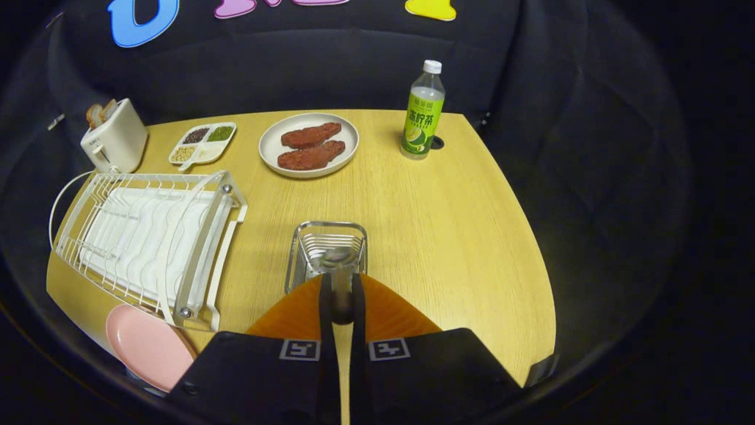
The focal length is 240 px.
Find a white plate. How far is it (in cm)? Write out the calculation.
Location: (313, 118)
Edge pixels: (259, 145), (357, 145)
Span in pixels = 357 − 259 = 98 px
Physical span ≈ 19.7 cm
Distance = focal length × physical span ÷ span in pixels = 240 × 19.7 ÷ 98 = 48.2 cm
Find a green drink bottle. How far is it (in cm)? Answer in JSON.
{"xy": [428, 92], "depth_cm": 34.9}
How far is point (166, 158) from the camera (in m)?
0.458
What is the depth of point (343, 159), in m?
0.410
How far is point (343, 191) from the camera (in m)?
0.397
